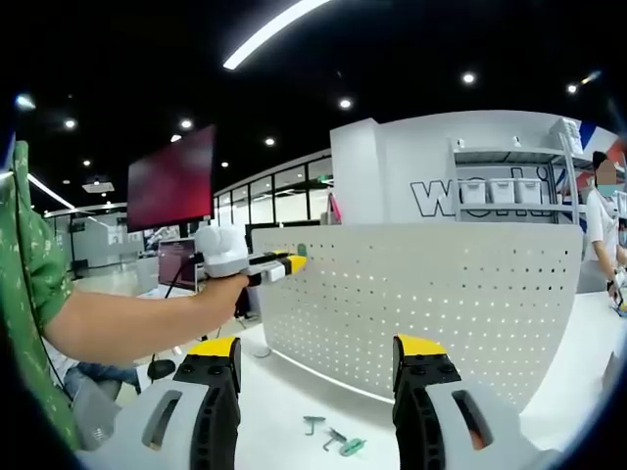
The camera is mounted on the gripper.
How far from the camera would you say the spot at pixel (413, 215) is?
About 246.8 centimetres.
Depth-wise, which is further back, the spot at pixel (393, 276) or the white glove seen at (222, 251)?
The spot at pixel (393, 276).
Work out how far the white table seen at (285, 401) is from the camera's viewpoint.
About 35.4 centimetres.
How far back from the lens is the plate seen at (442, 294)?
About 26.1 centimetres.
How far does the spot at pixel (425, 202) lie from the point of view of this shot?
About 234.4 centimetres.
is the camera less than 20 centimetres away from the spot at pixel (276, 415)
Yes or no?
No.
